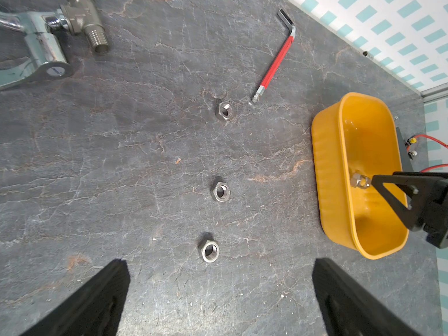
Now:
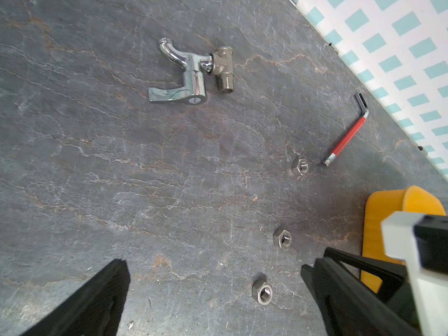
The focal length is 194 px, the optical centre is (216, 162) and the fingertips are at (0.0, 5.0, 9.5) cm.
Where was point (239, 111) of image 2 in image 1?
[130, 69]
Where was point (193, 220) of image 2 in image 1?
[104, 206]
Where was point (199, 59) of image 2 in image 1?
[41, 16]
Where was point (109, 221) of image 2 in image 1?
out of view
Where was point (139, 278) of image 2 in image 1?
[54, 286]
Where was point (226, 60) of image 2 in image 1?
[82, 9]
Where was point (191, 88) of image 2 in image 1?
[40, 55]
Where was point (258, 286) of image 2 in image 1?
[202, 247]
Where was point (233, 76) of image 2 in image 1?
[103, 28]
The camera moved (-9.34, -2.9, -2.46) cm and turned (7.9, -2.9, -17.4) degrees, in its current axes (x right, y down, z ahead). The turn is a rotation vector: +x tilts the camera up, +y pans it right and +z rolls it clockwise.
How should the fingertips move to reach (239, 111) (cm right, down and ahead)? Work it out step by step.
In image 1: (130, 69)
Lens distortion: small
With the camera's turn undone = (130, 69) rotated by (-7.9, 2.9, 17.4) degrees = (171, 83)
Disparity in x = 171 − 239 = -68 px
Pixels from centre = 171 − 216 = -45 px
Depth = (focal length × move right − pixels from centre × move ahead) ÷ disparity = (194 × (-9.34) − (-45) × (-2.46)) ÷ (-68) = (-1811.96 − 110.7) ÷ (-68) = -1922.66 ÷ (-68) = 28.3 cm
Right of the camera ≈ 3.2 cm
Down from the camera ≈ -7.0 cm
From the fingertips = (right, down, depth) − fingertips = (3.2, -7.0, 28.3) − (0.0, 5.0, 9.5) = (3.2, -12.0, 18.8) cm
Is that point where the fingertips would close? no
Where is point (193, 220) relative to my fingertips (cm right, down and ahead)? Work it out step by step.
In image 1: (104, 206)
Lens distortion: small
With the camera's turn undone = (104, 206) rotated by (-7.9, 2.9, 17.4) degrees = (102, 198)
Disparity in x = 102 − 193 = -91 px
Pixels from centre = 102 − 216 = -114 px
Depth = (focal length × move right − pixels from centre × move ahead) ÷ disparity = (194 × (-9.34) − (-114) × (-2.46)) ÷ (-91) = (-1811.96 − 280.44) ÷ (-91) = -2092.4 ÷ (-91) = 23.0 cm
Right of the camera ≈ -2.8 cm
Down from the camera ≈ 6.4 cm
From the fingertips = (right, down, depth) − fingertips = (-2.8, 6.4, 23.0) − (0.0, 5.0, 9.5) = (-2.8, 1.4, 13.5) cm
Is that point where the fingertips would close? no
